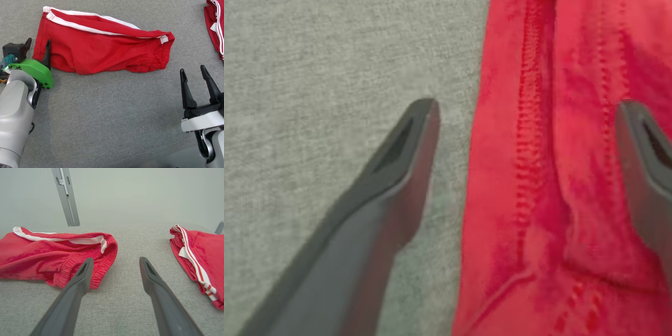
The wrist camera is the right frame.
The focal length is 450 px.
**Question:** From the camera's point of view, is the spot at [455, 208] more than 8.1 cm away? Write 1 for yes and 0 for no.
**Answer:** 1

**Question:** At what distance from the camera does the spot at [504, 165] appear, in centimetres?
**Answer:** ~10.9 cm

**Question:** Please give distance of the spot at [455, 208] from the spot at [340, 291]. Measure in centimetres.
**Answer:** ~4.4 cm

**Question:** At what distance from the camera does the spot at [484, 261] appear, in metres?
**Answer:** ~0.099 m

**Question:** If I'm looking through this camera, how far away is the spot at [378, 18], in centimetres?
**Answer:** ~14.3 cm

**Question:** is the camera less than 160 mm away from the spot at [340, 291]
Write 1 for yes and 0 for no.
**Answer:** 1

